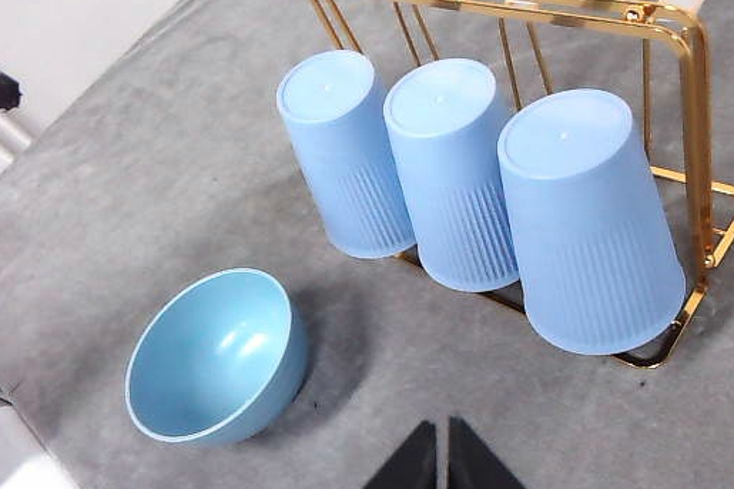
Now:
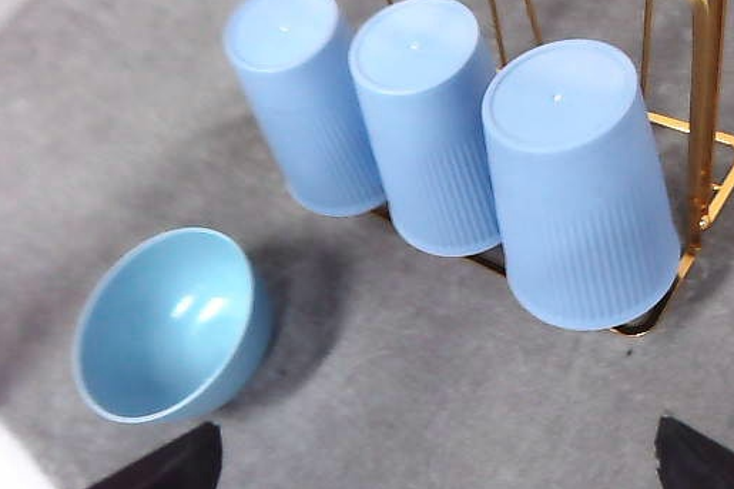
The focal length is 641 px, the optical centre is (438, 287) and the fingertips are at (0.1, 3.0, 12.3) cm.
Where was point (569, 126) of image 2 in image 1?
[573, 156]
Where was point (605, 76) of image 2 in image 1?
[605, 117]
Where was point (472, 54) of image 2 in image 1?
[490, 104]
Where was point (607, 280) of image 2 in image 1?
[614, 302]
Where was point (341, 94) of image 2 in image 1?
[376, 145]
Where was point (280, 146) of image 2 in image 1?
[320, 192]
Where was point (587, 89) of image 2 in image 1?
[589, 127]
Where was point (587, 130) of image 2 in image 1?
[589, 160]
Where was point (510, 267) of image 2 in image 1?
[526, 297]
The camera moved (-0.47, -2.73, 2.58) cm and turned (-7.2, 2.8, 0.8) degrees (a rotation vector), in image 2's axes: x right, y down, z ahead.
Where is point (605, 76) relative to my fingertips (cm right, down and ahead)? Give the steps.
Same point in image 1: (605, 117)
Lens distortion: small
Corrected for the turn = (605, 117) rotated by (7.2, -2.8, -0.8) degrees = (575, 28)
Parallax in y = 28 - 76 = -48 px
Pixels from centre = 28 - 287 = -259 px
Depth = (focal length * move down - pixels from centre * move ahead) / parallax = (641 * (-2.73) - (-259) * 2.58) / (-48) = (-1749.93 - (-668.22)) / (-48) = -1081.71 / (-48) = 22.5 cm
Right of the camera = (x - centre x) * depth / focal length = (605 - 438) * 22.5 / 641 = 5.9 cm
Down from the camera = (y - centre y) * depth / focal length = (76 - 287) * 22.5 / 641 = -7.4 cm
Offset = (right, down, depth) - fingertips = (5.9, -7.4, 22.5) - (0.1, 3.0, 12.3) = (5.8, -10.4, 10.2) cm
Between the fingers? no
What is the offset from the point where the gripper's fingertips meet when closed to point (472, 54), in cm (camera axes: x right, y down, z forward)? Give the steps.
Same point in image 1: (490, 104)
Lens distortion: small
Corrected for the turn = (490, 104) rotated by (7.2, -2.8, -0.8) degrees = (457, 13)
Parallax in y = 13 - 54 = -41 px
Pixels from centre = 13 - 287 = -274 px
Depth = (focal length * move down - pixels from centre * move ahead) / parallax = (641 * (-2.73) - (-274) * 2.58) / (-41) = (-1749.93 - (-706.92)) / (-41) = -1043.01 / (-41) = 25.4 cm
Right of the camera = (x - centre x) * depth / focal length = (472 - 438) * 25.4 / 641 = 1.3 cm
Down from the camera = (y - centre y) * depth / focal length = (54 - 287) * 25.4 / 641 = -9.2 cm
Offset = (right, down, depth) - fingertips = (1.3, -9.2, 25.4) - (0.1, 3.0, 12.3) = (1.2, -12.2, 13.1) cm
Between the fingers? no
